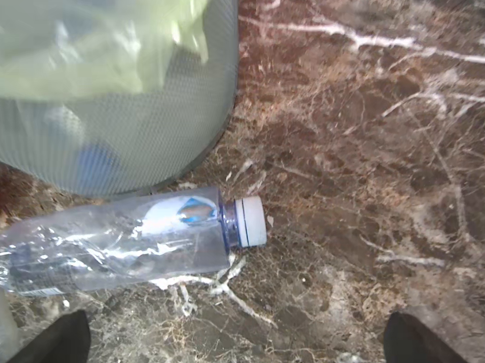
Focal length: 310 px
TCP lateral offset to the bottle seen at (142,239) (millimetres; positive means right): -56
gap fingertips the white cap (millimetres): 117
the bottle seen at (142,239) distance to camera (millimetres): 197
